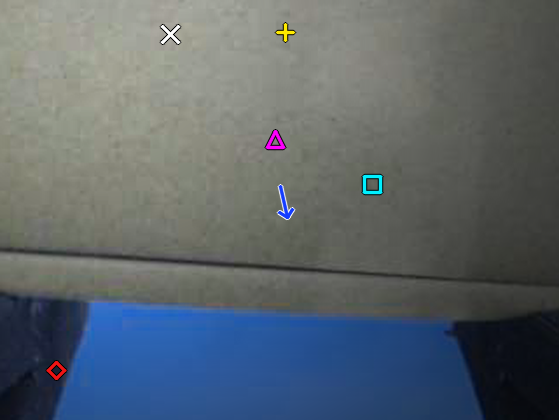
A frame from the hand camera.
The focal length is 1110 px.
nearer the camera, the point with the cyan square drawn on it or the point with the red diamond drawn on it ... the point with the cyan square drawn on it
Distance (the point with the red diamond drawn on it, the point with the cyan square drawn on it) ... 0.054 meters
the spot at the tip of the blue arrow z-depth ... 0.125 meters
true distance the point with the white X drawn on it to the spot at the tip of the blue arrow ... 0.024 meters
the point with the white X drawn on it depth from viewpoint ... 0.124 meters
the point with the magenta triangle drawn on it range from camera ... 0.124 meters
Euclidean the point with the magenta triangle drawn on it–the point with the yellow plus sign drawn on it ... 0.012 meters
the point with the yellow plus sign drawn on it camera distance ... 0.123 meters
